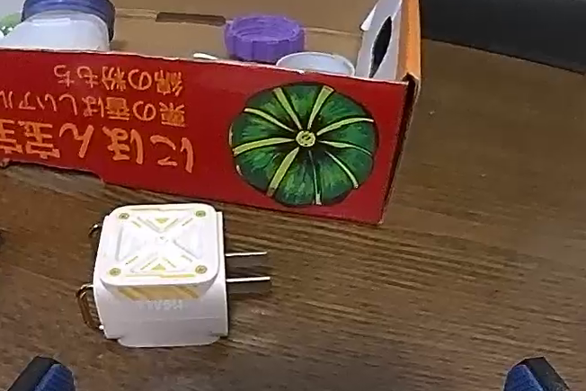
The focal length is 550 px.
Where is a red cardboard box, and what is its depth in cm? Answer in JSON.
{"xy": [146, 115], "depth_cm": 21.8}
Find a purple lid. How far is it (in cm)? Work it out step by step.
Pixel: (251, 38)
Edge pixels: (223, 35), (304, 41)
Span in pixels = sqrt((304 - 223)^2 + (41 - 35)^2) = 81 px
True span ≈ 5.2 cm
Depth = focal length * true span / span in pixels = 550 * 5.2 / 81 = 35.3 cm
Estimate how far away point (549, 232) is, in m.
0.240
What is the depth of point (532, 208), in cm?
25.4
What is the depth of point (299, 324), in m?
0.193
